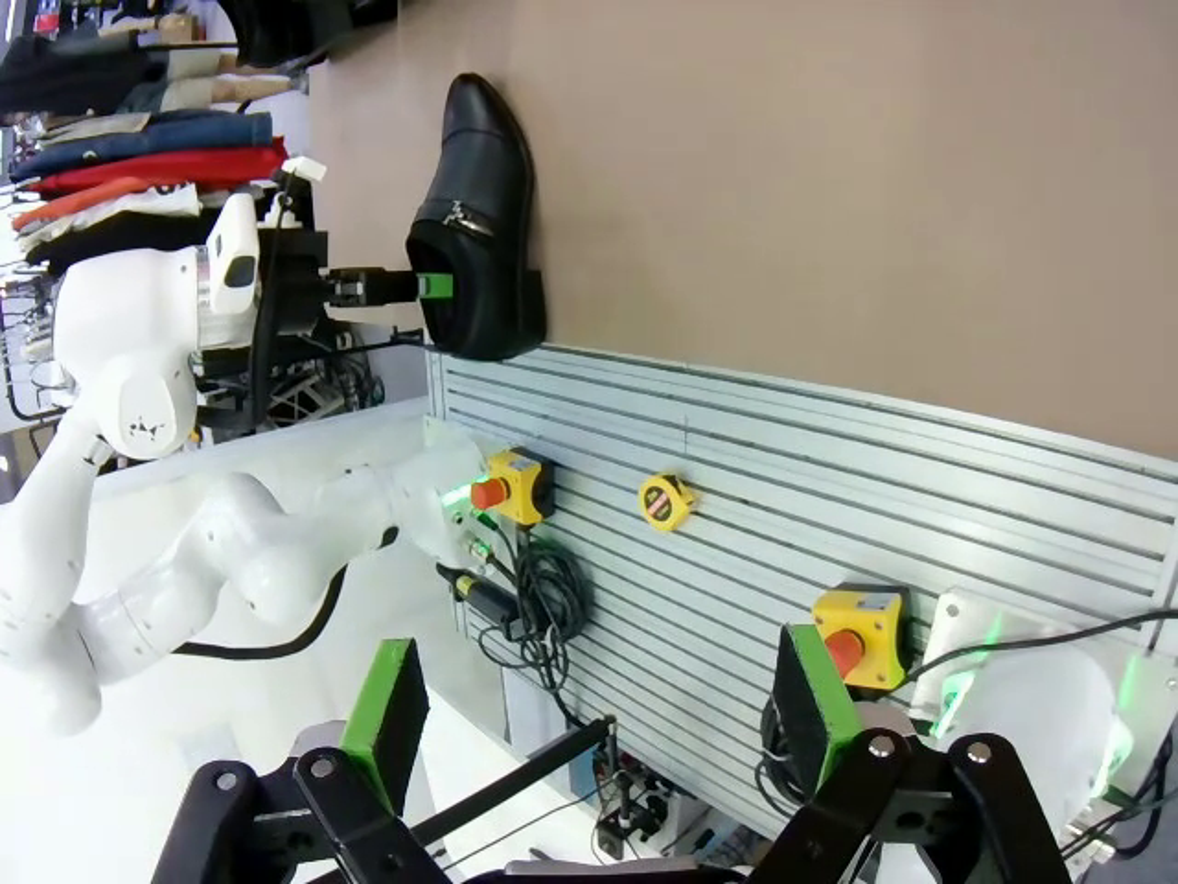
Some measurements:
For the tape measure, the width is 5.9 cm.
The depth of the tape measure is 70.6 cm.
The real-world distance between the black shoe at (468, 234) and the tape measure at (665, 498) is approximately 34.1 cm.
